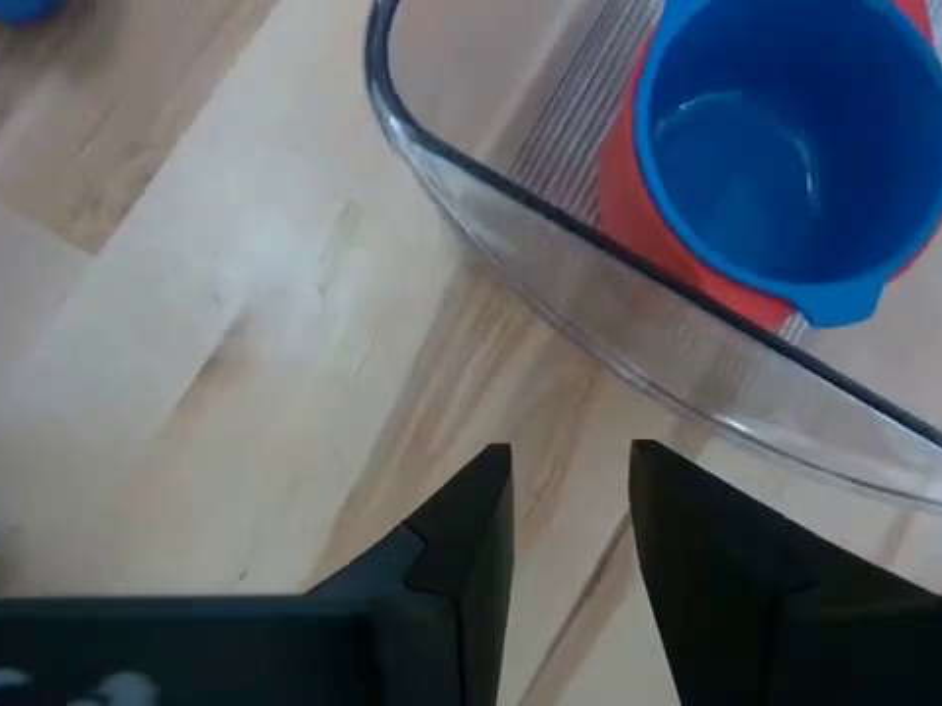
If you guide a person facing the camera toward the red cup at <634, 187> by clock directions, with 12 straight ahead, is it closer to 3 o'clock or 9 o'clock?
9 o'clock
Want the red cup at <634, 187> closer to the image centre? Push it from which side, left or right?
Right
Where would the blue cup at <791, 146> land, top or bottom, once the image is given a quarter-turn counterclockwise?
Top
